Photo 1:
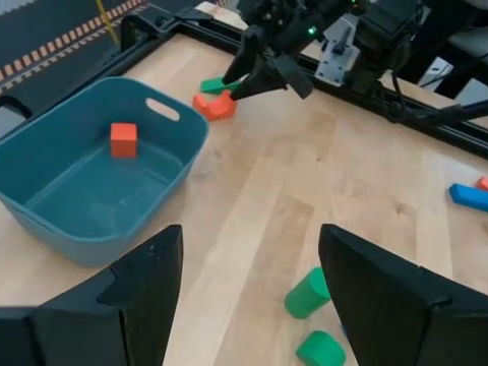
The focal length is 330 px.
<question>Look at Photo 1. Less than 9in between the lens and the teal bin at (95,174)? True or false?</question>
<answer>false</answer>
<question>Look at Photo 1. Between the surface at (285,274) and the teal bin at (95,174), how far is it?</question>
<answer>I get 9.6in.</answer>
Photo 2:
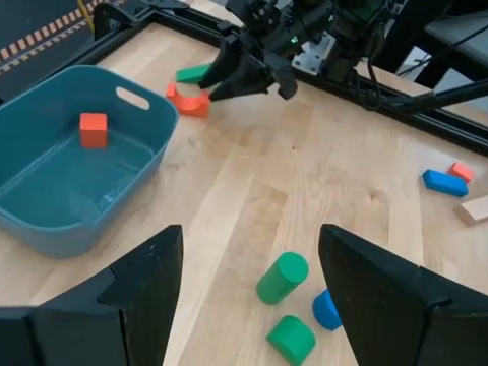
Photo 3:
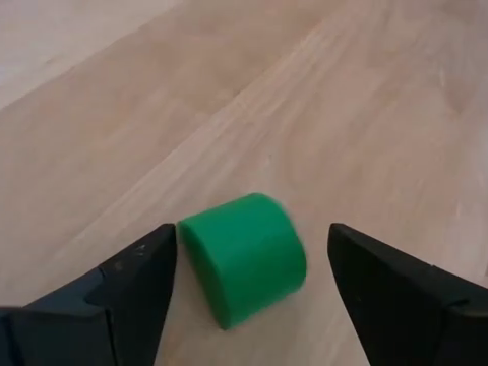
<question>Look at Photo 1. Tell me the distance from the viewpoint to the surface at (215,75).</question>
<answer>The camera is 22.6in from the surface at (215,75).</answer>
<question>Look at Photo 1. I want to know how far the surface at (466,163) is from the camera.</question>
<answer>23.2in, roughly.</answer>
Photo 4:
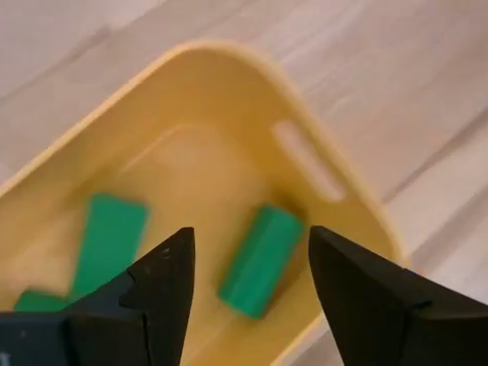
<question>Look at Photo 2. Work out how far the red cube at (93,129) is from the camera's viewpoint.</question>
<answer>14.7in or so.</answer>
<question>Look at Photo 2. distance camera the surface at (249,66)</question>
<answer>Approximately 16.9in.</answer>
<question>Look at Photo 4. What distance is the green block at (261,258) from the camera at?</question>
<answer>The green block at (261,258) sits about 7.3in away.</answer>
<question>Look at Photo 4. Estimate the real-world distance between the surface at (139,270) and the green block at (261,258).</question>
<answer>I get 4.8in.</answer>
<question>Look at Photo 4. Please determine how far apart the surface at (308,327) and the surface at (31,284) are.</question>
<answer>I get 5.7in.</answer>
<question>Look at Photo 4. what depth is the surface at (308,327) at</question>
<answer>Estimated at 6.3in.</answer>
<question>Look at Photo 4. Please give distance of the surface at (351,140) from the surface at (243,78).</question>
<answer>~4.6in</answer>
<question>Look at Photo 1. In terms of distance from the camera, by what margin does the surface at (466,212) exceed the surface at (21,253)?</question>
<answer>8.3in behind.</answer>
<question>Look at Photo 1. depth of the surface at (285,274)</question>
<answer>Close to 14.2in.</answer>
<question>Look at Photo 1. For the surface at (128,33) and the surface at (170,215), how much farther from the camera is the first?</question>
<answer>Depth difference is 8.2in.</answer>
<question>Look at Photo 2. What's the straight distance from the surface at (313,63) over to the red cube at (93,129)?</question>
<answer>Estimated: 16.8in.</answer>
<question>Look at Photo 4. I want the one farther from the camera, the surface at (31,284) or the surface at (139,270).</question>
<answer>I think the surface at (31,284).</answer>
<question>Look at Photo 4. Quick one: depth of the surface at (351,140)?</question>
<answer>Maybe 9.1in.</answer>
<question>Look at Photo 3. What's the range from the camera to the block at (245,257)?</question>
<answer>Roughly 3.8in from the viewpoint.</answer>
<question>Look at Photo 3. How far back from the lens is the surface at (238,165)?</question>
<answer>About 5.0in.</answer>
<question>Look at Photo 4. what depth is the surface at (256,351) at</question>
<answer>6.7in, roughly.</answer>
